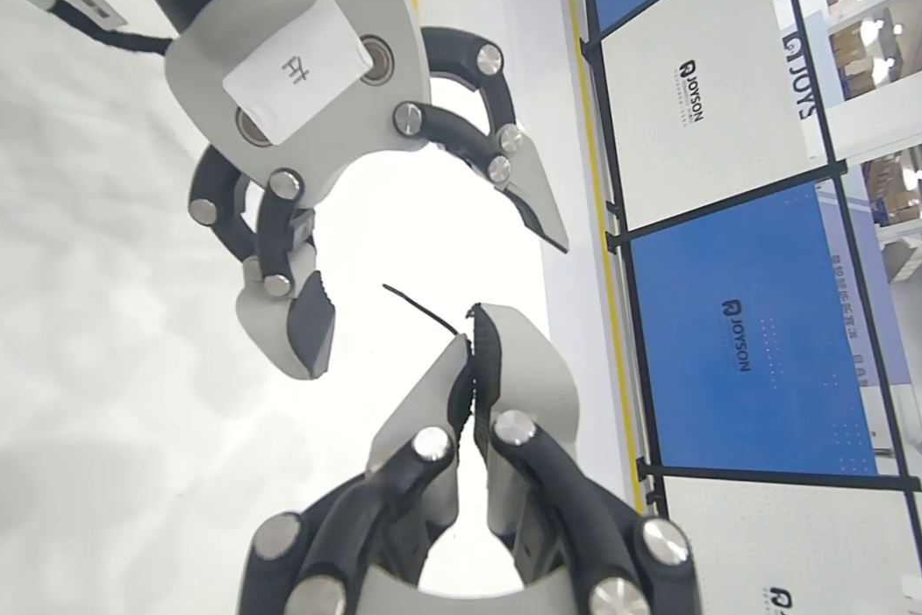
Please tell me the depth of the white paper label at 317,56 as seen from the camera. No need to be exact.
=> 4 inches
